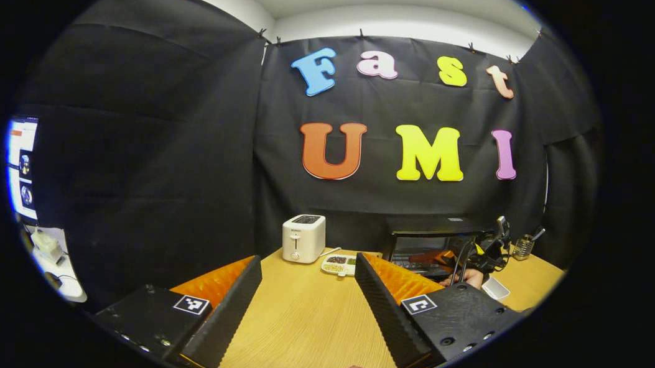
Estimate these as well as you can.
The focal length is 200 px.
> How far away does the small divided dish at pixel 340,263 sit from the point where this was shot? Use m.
0.619
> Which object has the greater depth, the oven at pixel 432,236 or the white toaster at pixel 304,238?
white toaster
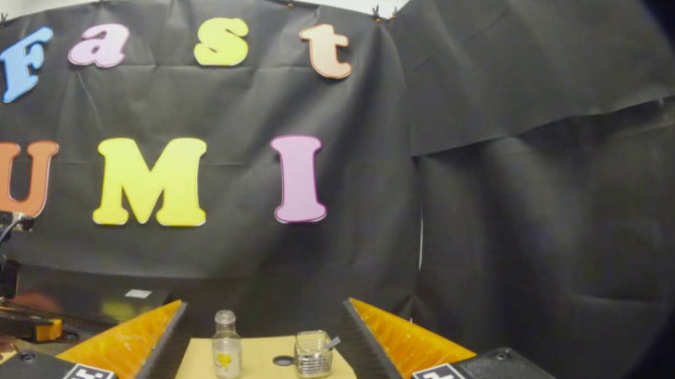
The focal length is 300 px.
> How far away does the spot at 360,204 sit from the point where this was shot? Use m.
0.979
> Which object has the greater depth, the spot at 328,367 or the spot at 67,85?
spot at 67,85
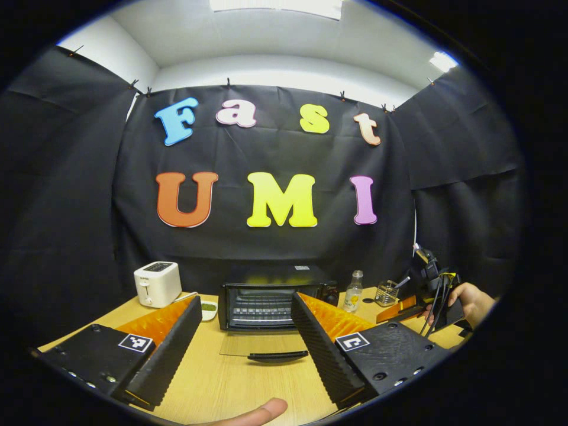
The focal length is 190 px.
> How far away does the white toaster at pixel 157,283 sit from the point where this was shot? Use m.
0.479
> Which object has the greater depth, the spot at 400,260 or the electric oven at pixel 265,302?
spot at 400,260
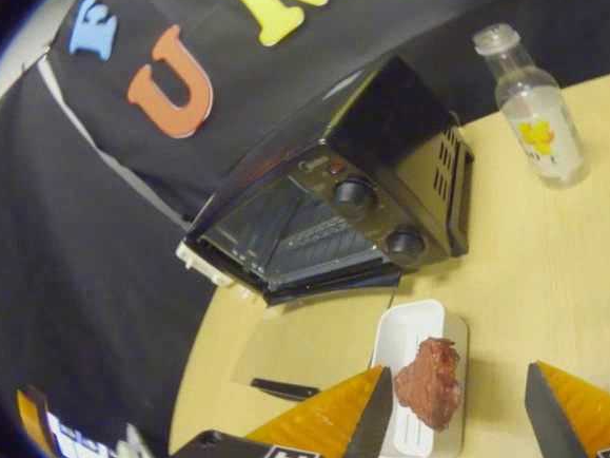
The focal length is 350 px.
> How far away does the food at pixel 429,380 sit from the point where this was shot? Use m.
0.155
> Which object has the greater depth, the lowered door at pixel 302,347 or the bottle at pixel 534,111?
lowered door
